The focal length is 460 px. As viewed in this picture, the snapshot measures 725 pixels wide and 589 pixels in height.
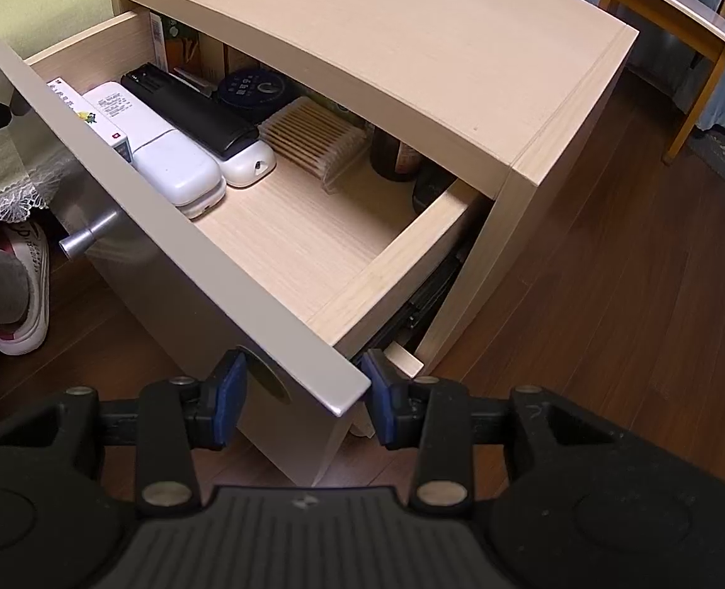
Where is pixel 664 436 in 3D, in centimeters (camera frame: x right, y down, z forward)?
(51.5, 25.0, 65.1)

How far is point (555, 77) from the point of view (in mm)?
256

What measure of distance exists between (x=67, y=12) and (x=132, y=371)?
0.49 metres

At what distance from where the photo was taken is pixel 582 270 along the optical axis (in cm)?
80.7

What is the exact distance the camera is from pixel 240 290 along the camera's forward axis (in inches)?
5.11

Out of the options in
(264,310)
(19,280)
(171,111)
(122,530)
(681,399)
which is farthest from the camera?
(681,399)

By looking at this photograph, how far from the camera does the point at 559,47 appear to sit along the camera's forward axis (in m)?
0.28

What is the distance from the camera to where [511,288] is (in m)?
0.76

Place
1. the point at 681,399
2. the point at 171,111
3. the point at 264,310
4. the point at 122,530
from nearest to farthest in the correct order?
the point at 122,530, the point at 264,310, the point at 171,111, the point at 681,399

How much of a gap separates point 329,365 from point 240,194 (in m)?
0.24

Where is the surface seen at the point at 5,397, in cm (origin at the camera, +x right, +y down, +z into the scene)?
(-50.9, 16.9, 53.2)

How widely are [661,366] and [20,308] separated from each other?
3.402 feet

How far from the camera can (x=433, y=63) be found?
239 mm

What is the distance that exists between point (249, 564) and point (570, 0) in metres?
0.49

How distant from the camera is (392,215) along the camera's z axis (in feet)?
1.09

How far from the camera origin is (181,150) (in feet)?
0.99

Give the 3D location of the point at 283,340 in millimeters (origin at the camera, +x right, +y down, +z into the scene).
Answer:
(-20, 12, 122)

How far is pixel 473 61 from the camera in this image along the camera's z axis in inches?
9.81

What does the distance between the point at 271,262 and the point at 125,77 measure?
0.23 meters

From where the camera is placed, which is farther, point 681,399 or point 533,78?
point 681,399

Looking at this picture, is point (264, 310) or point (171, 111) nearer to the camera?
point (264, 310)

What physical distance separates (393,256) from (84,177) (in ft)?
0.46

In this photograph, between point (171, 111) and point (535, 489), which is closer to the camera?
point (535, 489)
